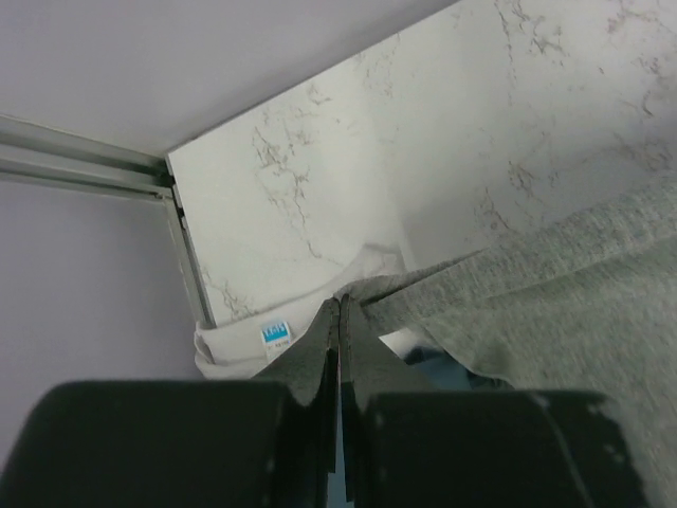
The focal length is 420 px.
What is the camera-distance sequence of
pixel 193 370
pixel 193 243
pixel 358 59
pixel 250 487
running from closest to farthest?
pixel 250 487, pixel 358 59, pixel 193 243, pixel 193 370

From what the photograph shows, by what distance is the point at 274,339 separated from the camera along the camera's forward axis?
0.989ft

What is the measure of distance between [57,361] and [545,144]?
1.082 ft

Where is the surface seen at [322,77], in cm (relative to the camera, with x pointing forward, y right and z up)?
(28.9, -1.6, 12.5)

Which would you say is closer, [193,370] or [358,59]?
[358,59]

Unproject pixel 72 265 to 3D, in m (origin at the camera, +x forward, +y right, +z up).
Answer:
(0.291, -0.193, -0.007)

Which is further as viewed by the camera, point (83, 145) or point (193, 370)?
point (193, 370)

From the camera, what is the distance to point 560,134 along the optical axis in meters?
0.24

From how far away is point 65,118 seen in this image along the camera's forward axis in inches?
10.53

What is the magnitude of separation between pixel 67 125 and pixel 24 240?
81 millimetres

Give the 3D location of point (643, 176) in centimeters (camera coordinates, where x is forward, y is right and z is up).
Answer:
(22.6, 16.5, 4.4)

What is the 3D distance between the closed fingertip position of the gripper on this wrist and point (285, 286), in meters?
0.16

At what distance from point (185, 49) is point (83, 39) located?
5.1 centimetres

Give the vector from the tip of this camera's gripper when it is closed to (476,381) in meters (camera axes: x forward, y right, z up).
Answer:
(0.081, 0.075, -0.052)

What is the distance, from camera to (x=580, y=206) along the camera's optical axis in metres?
0.24

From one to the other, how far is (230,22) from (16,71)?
114 mm

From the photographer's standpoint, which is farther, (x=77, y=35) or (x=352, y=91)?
(x=352, y=91)

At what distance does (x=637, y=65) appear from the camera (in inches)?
8.89

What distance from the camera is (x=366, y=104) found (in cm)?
27.9

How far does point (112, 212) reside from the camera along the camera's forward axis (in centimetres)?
33.7

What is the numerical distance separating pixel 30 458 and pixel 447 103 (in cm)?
27.1

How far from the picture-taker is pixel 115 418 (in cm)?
3.2

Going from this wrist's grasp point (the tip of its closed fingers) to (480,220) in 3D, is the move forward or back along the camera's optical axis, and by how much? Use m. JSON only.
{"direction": "forward", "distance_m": 0.107}

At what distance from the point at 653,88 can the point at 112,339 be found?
37.9 cm

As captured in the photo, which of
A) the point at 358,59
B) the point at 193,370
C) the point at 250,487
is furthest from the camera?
the point at 193,370

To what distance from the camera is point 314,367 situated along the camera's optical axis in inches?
3.33

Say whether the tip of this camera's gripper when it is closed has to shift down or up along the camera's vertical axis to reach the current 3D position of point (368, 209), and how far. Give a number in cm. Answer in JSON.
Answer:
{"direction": "up", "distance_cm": 5.0}
